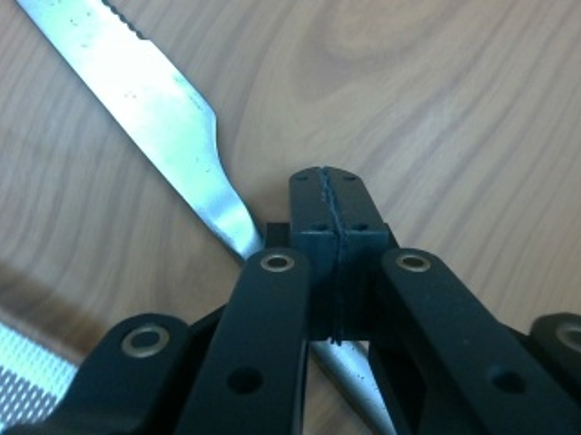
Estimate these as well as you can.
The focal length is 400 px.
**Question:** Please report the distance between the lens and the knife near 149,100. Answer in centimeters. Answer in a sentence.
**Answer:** In camera coordinates, the knife near 149,100 has a depth of 10.5 centimeters.

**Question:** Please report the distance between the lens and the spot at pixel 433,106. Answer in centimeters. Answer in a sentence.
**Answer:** In camera coordinates, the spot at pixel 433,106 has a depth of 11.9 centimeters.

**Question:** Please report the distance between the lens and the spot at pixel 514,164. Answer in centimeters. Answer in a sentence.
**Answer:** In camera coordinates, the spot at pixel 514,164 has a depth of 12.2 centimeters.

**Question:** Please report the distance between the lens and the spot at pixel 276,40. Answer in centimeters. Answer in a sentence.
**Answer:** In camera coordinates, the spot at pixel 276,40 has a depth of 11.3 centimeters.

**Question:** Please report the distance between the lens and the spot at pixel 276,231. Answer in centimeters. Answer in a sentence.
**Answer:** In camera coordinates, the spot at pixel 276,231 has a depth of 8.6 centimeters.

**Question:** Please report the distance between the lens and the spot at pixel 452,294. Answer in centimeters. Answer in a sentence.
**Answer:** In camera coordinates, the spot at pixel 452,294 has a depth of 6.6 centimeters.

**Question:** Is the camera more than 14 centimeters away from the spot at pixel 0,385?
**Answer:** No

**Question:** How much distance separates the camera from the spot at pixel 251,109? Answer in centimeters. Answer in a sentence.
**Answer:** From where the picture was taken, the spot at pixel 251,109 is about 11.0 centimeters away.

